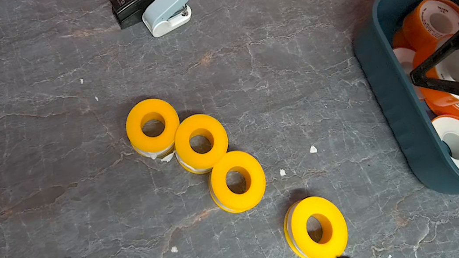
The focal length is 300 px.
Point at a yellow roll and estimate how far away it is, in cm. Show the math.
Pixel: (236, 161)
Edges: (216, 203), (258, 162)
Span in pixels = √((258 − 216)² + (203 − 162)²) = 59 px
Real span ≈ 6.1 cm
Depth = focal length × real span / span in pixels = 300 × 6.1 / 59 = 31.0 cm
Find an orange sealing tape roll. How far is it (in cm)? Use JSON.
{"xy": [438, 18], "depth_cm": 38.6}
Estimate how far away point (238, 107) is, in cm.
36.6
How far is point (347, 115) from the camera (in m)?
0.374
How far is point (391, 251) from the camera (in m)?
0.319
